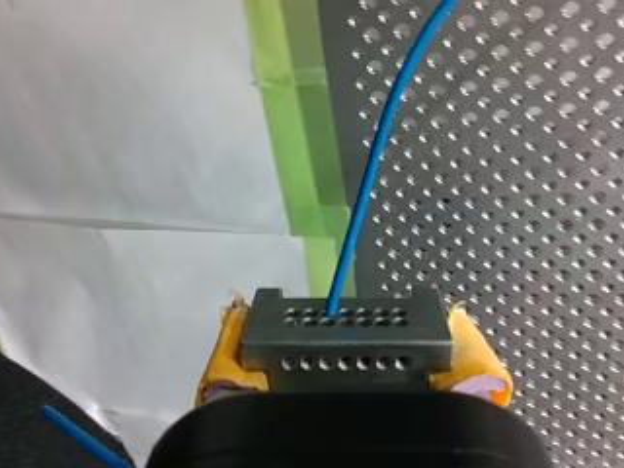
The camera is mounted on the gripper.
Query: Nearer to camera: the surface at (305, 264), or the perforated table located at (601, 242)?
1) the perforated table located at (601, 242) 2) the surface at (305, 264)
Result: 1)
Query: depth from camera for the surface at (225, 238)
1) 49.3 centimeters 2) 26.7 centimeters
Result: 1)
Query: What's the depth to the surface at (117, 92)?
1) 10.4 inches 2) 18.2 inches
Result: 2)
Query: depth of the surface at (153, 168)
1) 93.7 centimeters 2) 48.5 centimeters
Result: 2)
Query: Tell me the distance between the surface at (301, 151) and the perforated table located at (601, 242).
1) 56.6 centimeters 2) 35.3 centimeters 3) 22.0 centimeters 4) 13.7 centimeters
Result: 3)
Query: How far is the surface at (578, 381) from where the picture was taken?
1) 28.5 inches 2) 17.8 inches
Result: 2)
